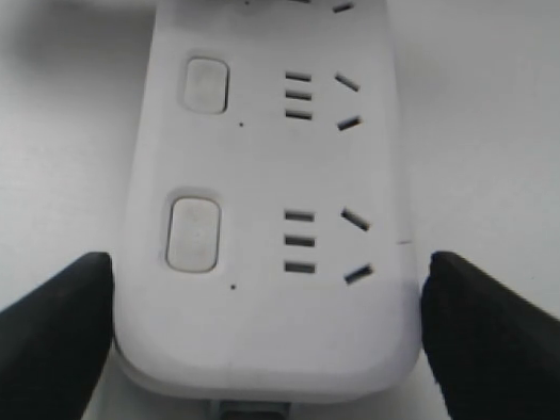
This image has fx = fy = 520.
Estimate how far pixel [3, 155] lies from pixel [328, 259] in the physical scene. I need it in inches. My estimate is 3.8in.
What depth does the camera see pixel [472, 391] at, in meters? It's 0.067m away.
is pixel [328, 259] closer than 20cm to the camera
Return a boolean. True
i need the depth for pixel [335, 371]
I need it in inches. 4.5in.
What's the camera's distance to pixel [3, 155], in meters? Roughly 0.147m from the viewpoint.
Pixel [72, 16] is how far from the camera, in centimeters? Estimated at 17.0cm.
